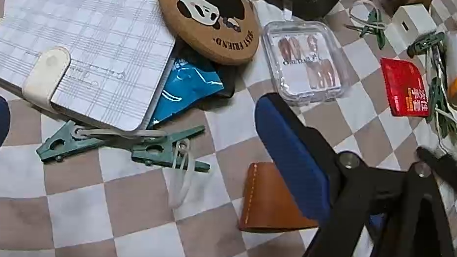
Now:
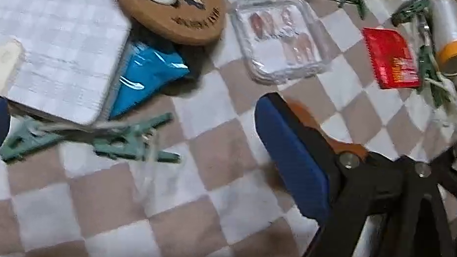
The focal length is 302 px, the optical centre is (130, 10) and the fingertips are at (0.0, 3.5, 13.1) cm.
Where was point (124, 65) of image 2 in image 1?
[165, 78]
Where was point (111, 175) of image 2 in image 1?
[145, 179]
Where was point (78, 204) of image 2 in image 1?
[111, 205]
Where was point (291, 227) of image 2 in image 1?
[302, 237]
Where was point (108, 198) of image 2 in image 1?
[140, 201]
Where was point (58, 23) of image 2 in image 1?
[104, 34]
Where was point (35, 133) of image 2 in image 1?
[76, 136]
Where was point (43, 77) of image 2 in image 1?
[89, 85]
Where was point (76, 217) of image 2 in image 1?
[108, 217]
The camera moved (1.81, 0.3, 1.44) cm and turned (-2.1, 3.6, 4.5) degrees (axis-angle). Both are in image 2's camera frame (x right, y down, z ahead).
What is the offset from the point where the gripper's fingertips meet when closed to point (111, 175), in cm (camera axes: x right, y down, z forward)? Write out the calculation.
In image 1: (145, 179)
Lens distortion: too large to triangulate
Depth ≈ 16.1 cm
Right of the camera ≈ -1.1 cm
Down from the camera ≈ 9.8 cm
From the fingertips = (right, down, depth) - fingertips = (-1.1, 9.8, 16.1) - (0.0, 3.5, 13.1) = (-1.1, 6.3, 3.0) cm
If I closed now, would that point be between the fingertips? no
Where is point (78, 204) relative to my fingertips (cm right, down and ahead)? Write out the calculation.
In image 1: (111, 205)
Lens distortion: too large to triangulate
Depth ≈ 14.9 cm
Right of the camera ≈ -3.0 cm
Down from the camera ≈ 11.3 cm
From the fingertips = (right, down, depth) - fingertips = (-3.0, 11.3, 14.9) - (0.0, 3.5, 13.1) = (-3.0, 7.8, 1.8) cm
If I closed now, would that point be between the fingertips? no
